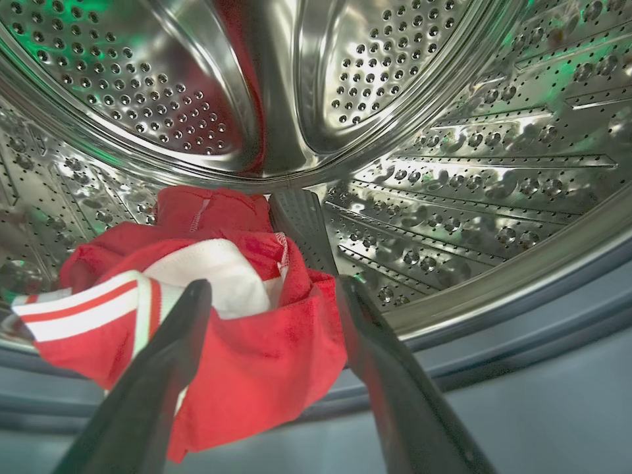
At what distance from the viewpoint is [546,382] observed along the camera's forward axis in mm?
136

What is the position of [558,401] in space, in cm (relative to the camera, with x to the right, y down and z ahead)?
(9.3, 6.3, 13.1)

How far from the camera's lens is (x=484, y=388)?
0.147 m

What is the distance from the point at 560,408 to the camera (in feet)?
0.424

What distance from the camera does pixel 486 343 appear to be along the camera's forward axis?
15.8 cm

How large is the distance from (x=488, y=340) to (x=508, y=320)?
0.042 feet

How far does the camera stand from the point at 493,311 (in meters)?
0.166

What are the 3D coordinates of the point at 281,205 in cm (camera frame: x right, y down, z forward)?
(-3.5, -3.2, 32.6)

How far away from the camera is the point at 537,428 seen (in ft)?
0.424

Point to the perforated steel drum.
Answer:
(454, 165)

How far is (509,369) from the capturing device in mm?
146

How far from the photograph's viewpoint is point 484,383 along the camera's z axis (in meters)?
0.148

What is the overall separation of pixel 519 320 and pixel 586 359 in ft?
0.091
